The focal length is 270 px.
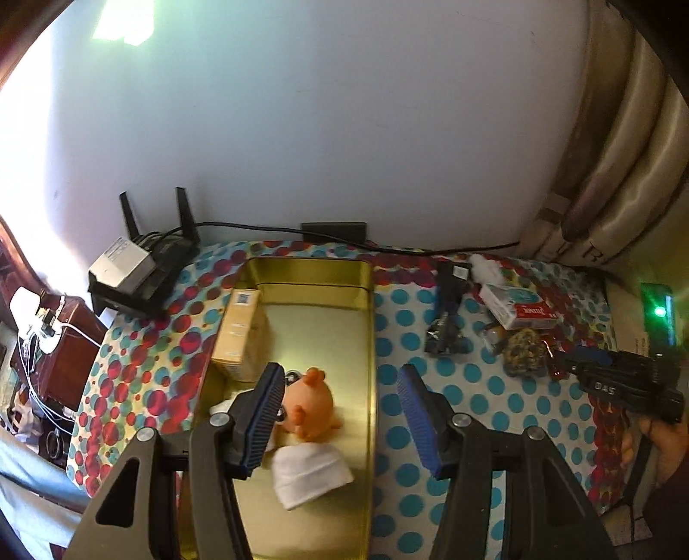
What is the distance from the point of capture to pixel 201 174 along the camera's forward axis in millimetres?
322

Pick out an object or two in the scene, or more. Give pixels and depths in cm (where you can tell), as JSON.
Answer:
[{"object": "tan carton", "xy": [239, 332], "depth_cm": 23.6}, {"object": "router", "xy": [141, 267], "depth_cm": 29.3}, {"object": "curtain", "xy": [615, 150]}, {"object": "gold tin box", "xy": [367, 328]}]

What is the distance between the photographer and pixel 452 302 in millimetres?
303

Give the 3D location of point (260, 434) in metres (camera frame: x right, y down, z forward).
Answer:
(-0.027, 0.046, 0.077)

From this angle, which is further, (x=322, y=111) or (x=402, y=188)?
(x=402, y=188)

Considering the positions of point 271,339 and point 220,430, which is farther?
point 271,339

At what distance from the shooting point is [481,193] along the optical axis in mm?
324

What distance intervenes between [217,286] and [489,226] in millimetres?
423

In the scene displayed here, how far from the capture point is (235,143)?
0.950ft

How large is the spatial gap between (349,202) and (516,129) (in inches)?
10.57

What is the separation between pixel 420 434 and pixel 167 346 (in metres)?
0.32

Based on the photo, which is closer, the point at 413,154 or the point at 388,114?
the point at 388,114

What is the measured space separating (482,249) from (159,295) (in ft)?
1.61

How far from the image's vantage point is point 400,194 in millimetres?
344

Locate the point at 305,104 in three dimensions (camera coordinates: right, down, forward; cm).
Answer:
(-4.2, -23.0, 25.2)

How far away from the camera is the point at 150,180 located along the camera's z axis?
0.32m

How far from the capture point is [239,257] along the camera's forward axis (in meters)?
0.38

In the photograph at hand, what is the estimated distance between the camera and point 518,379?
0.834 ft
